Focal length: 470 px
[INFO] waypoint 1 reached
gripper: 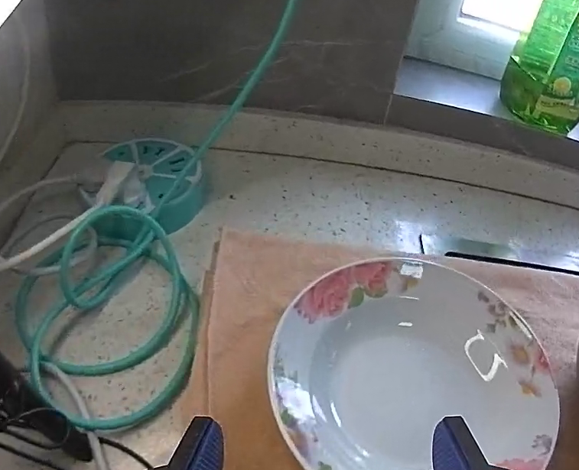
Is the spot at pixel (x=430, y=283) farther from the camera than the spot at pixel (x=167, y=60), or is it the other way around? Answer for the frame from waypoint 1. spot at pixel (x=167, y=60)
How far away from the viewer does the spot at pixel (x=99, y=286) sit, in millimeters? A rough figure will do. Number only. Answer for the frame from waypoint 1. 345
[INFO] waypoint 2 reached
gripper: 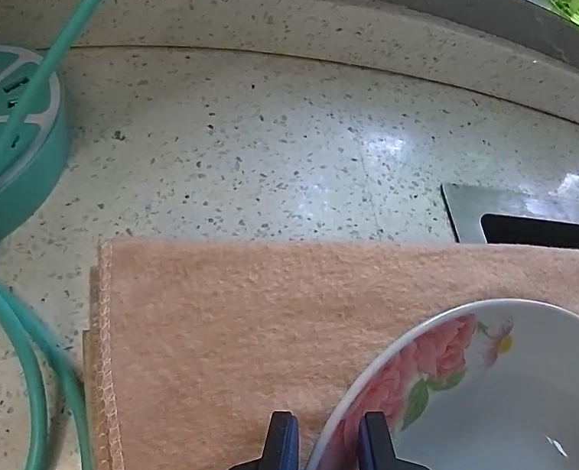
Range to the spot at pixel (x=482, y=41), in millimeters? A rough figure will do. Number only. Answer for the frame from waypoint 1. 511
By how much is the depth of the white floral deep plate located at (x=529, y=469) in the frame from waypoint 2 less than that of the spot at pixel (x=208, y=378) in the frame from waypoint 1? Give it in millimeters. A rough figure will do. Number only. 115
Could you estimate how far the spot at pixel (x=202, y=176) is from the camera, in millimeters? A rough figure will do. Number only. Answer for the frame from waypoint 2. 228
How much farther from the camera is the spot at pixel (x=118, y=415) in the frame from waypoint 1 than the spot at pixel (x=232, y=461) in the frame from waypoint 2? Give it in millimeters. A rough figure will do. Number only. 148
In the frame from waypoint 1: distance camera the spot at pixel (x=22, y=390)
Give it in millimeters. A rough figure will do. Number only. 216
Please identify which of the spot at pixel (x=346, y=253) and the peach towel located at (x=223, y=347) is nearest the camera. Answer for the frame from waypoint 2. peach towel located at (x=223, y=347)
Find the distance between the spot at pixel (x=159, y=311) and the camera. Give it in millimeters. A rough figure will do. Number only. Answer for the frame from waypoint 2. 147
